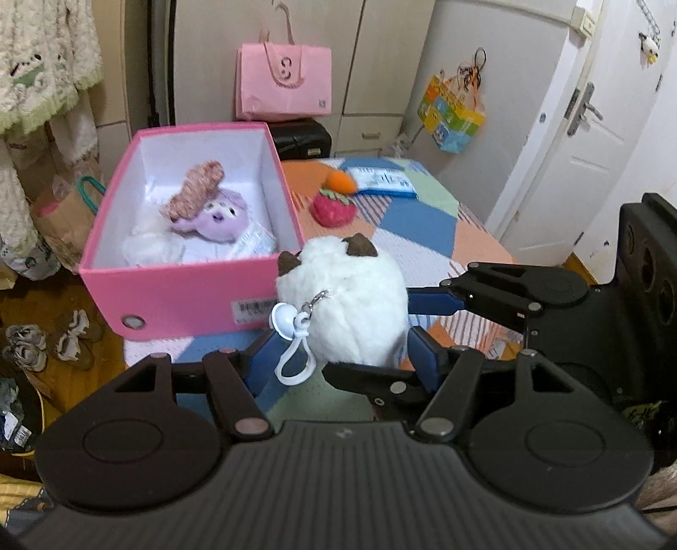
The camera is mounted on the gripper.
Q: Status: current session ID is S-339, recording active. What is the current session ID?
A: The current session ID is S-339.
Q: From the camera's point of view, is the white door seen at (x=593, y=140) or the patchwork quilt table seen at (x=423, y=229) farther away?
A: the white door
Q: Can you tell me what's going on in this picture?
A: Black robot grippers are holding a fluffy toy with a clip over a patchwork-covered table, beside an open pink box with a few soft items inside, in a room with cabinets and a door.
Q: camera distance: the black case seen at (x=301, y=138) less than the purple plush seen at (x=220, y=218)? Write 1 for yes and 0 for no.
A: 0
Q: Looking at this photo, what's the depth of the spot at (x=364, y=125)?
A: roughly 52.8 in
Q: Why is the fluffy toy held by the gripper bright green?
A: It's white, with brown ears.
